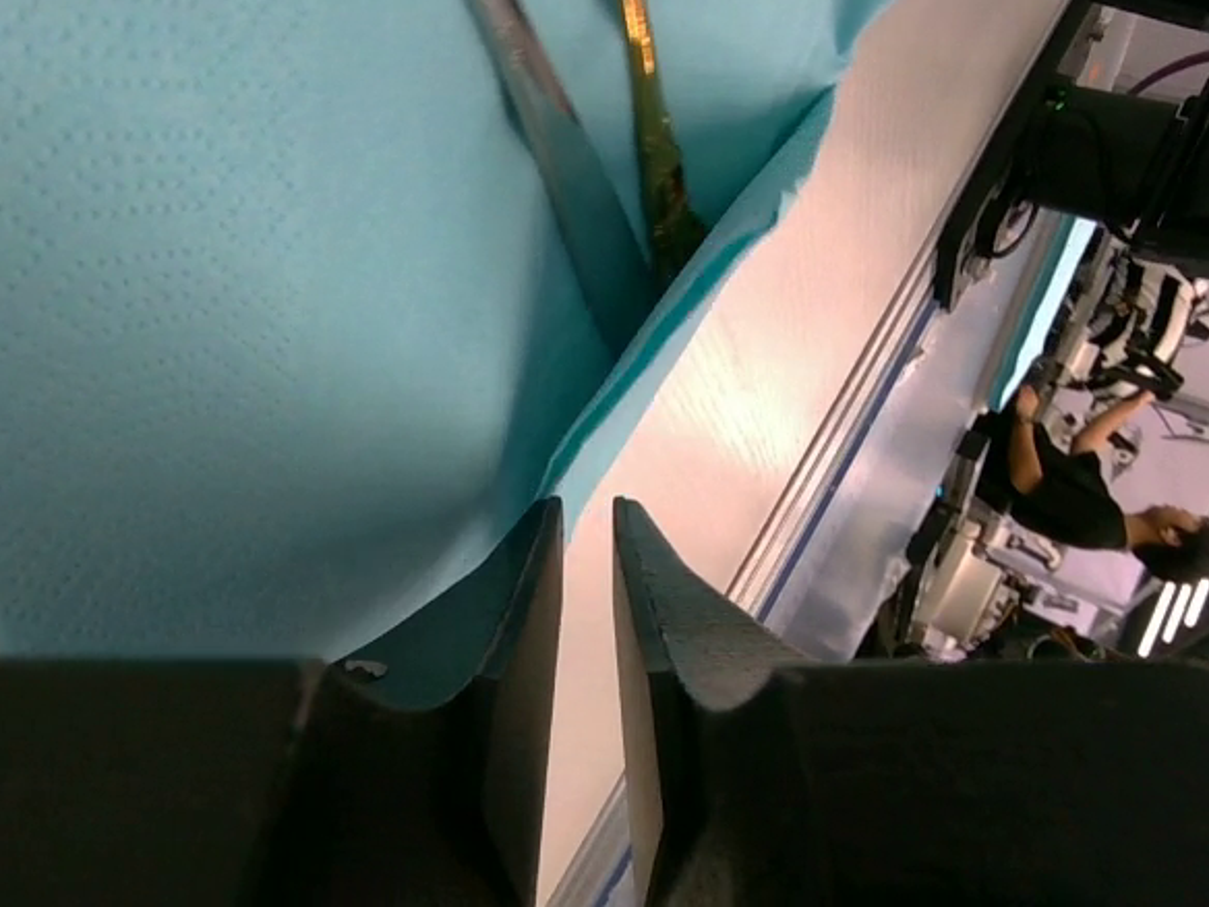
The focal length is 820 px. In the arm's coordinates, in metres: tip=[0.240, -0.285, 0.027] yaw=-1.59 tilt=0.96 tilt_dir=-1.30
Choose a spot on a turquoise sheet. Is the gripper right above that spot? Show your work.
Turquoise sheet: pixel (268, 353)
Spot straight below the gripper: (535, 492)
Error right in the picture ≈ -0.047 m
Error up in the picture ≈ 0.056 m
Picture right, in the arm's axes = (cos(yaw), sin(yaw)) = (cos(-1.59), sin(-1.59)) = (-0.019, -1.000)
Picture up, in the arm's axes = (-sin(yaw), cos(yaw)) = (1.000, -0.019)
Move = error right × picture right + error up × picture up = -0.047 × (-0.019, -1.000) + 0.056 × (1.000, -0.019) = (0.057, 0.046) m
Target = tip + move = (0.240, -0.285) + (0.057, 0.046) = (0.297, -0.239) m
Length of the move = √(0.057² + 0.046²) = 0.073 m
Lined up (within 0.02 m)? 0.073 ≥ 0.02, so no
